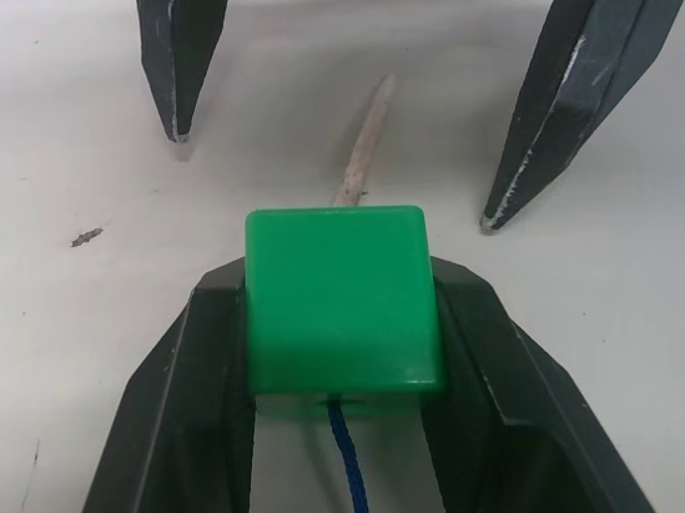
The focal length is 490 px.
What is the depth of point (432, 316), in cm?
7.0
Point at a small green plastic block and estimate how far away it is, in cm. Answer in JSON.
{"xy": [342, 316], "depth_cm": 7.1}
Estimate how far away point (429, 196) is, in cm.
10.7
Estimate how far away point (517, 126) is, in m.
0.096
